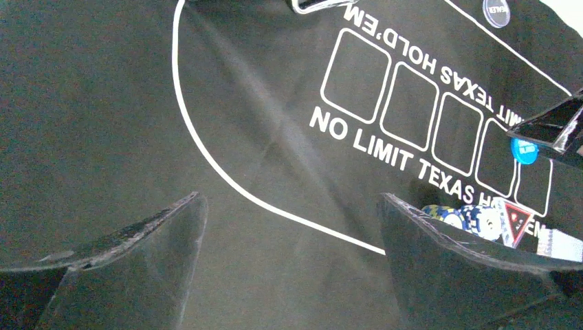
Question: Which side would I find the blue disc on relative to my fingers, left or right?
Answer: right

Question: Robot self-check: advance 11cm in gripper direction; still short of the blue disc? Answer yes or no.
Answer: yes

